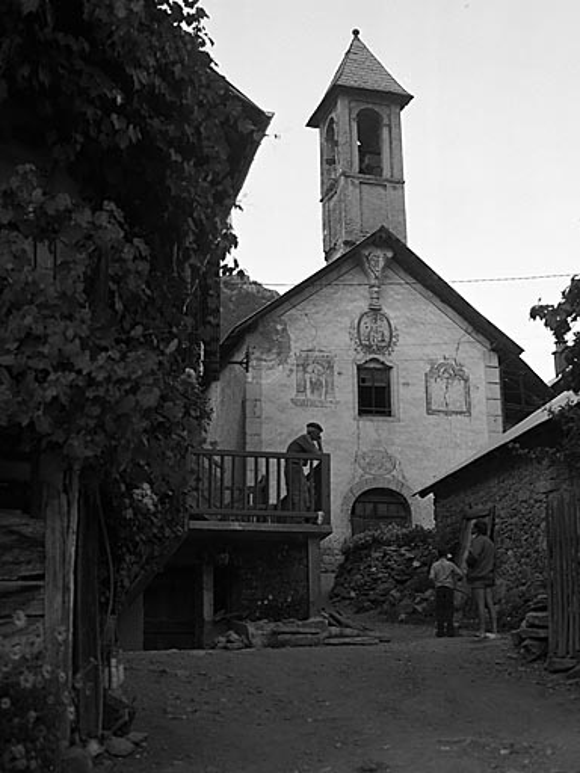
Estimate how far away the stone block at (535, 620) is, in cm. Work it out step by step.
Edges: (522, 623), (548, 623)
Actual size ≈ 27.2 cm
Size in the image = 548 - 522 = 26 px
Focal length ≈ 1180 px
Depth = focal length × actual size / size in the image = 1180 × 27.2 / 26 = 1234.5 cm
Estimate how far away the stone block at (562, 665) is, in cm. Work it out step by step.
Edges: (546, 662), (578, 662)
Actual size ≈ 31.1 cm
Size in the image = 578 - 546 = 32 px
Depth = focal length × actual size / size in the image = 1180 × 31.1 / 32 = 1146.8 cm
